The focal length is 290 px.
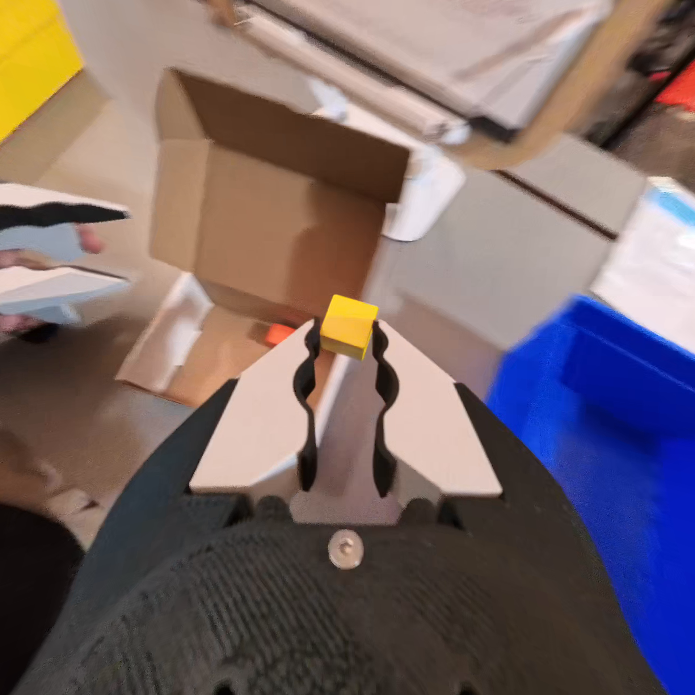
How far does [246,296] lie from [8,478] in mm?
314

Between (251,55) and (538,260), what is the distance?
0.52m

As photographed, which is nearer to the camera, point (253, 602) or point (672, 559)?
point (253, 602)

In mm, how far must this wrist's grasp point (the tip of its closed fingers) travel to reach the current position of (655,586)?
357

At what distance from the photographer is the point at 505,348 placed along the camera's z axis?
12.86 inches

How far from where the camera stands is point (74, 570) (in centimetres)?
25.9

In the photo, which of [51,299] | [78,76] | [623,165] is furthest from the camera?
[623,165]

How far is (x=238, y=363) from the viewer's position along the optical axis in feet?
0.93

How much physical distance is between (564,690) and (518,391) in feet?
0.76

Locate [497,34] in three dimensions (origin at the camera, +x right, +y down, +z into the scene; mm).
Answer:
(98, -204, 190)

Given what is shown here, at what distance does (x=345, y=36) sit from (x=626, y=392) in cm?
39.3

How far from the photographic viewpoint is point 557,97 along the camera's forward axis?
0.647ft

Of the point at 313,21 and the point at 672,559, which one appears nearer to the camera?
the point at 313,21

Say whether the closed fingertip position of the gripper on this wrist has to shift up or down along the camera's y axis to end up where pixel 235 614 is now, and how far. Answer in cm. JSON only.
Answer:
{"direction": "down", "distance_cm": 5.3}

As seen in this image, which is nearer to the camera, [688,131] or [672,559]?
[672,559]

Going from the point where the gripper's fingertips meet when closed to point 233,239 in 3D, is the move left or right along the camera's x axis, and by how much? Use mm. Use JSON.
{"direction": "left", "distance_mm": 92}

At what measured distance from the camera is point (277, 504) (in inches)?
2.34

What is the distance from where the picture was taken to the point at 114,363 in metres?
0.27

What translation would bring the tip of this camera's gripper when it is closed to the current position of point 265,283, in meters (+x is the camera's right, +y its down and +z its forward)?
(-0.069, -0.039, 0.090)

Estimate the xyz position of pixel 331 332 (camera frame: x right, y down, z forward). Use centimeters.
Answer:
(-0.8, -0.8, 14.7)

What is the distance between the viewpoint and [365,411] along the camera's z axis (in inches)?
11.16

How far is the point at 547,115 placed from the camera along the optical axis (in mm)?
205

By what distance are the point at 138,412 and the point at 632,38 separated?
1.434 feet

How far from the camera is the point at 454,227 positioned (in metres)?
0.38

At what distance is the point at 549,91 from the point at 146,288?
0.37 metres

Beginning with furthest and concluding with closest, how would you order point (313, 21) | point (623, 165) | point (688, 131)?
point (688, 131) → point (623, 165) → point (313, 21)

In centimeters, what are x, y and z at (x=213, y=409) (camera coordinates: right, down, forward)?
(-3.8, 1.8, 8.2)
